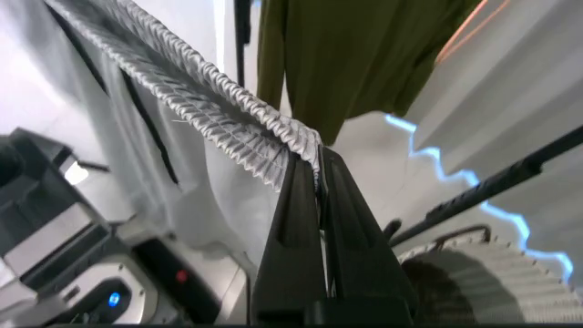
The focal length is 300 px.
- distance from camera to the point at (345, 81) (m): 0.588
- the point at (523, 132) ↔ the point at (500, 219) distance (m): 0.430
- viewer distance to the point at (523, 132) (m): 0.976
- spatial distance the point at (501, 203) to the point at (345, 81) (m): 1.032
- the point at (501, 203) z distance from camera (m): 1.200
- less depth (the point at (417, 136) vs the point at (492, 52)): point at (492, 52)
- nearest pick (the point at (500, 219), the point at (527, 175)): point at (527, 175)
